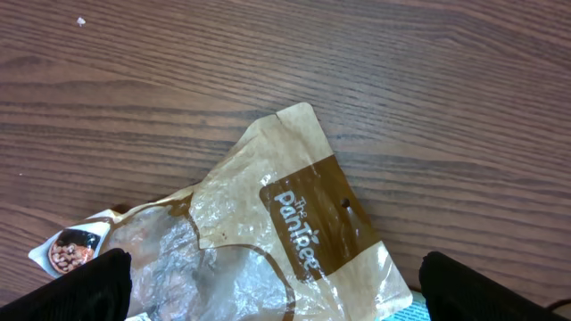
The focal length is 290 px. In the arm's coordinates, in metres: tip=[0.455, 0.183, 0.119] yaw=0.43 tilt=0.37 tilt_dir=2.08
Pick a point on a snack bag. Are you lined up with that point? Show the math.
Snack bag: pixel (256, 248)
Where the gripper would land: (287, 203)
Error right in the image ≈ -0.021 m
Error up in the image ≈ -0.031 m
Image right, in the arm's axes = (cos(yaw), sin(yaw)) = (cos(0.43), sin(0.43)) = (0.909, 0.417)
Image up, in the arm's axes = (-sin(yaw), cos(yaw)) = (-0.417, 0.909)
Move = error right × image right + error up × image up = -0.021 × (0.909, 0.417) + (-0.031) × (-0.417, 0.909) = (-0.006, -0.037) m
New position = tip + move = (0.455, 0.183) + (-0.006, -0.037) = (0.449, 0.146) m
Length of the move = √((-0.006)² + (-0.037)²) = 0.037 m
Lined up (within 0.02 m)? 0.037 ≥ 0.02, so no
